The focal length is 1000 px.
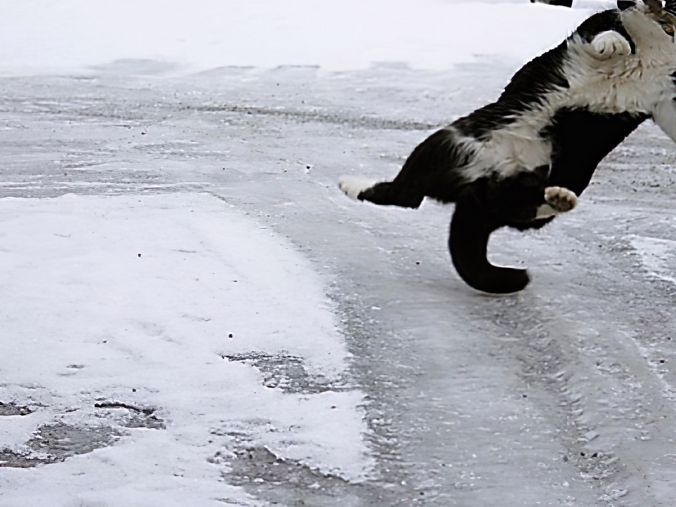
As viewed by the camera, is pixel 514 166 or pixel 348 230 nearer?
pixel 514 166

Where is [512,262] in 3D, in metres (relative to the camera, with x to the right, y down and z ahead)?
(0.67, 0.04, 3.86)

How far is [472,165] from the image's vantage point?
3287 millimetres

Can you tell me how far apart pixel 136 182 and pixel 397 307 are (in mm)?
1879

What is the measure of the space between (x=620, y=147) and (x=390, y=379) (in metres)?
3.57

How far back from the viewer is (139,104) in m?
6.84

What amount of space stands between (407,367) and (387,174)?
7.31 ft

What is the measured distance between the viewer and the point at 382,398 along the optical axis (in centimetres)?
275

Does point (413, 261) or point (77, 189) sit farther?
point (77, 189)

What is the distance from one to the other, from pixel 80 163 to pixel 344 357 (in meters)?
2.67

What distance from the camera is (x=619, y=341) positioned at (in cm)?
312

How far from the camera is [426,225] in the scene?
4307mm

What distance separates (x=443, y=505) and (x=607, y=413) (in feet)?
2.14

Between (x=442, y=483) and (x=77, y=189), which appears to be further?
(x=77, y=189)

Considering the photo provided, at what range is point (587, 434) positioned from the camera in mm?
2584

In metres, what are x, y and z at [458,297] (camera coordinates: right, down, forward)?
(0.42, 0.15, 3.49)

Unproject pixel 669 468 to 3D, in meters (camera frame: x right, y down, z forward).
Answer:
(0.80, 0.52, 2.42)

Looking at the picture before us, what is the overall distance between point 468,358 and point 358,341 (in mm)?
345

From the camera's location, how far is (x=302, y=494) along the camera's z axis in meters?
2.29

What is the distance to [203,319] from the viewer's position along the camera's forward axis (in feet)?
10.4

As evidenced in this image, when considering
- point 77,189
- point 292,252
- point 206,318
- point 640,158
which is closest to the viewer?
point 206,318

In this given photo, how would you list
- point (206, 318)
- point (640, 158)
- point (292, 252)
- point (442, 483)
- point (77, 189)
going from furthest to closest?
point (640, 158)
point (77, 189)
point (292, 252)
point (206, 318)
point (442, 483)

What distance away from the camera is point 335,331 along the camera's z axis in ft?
10.3
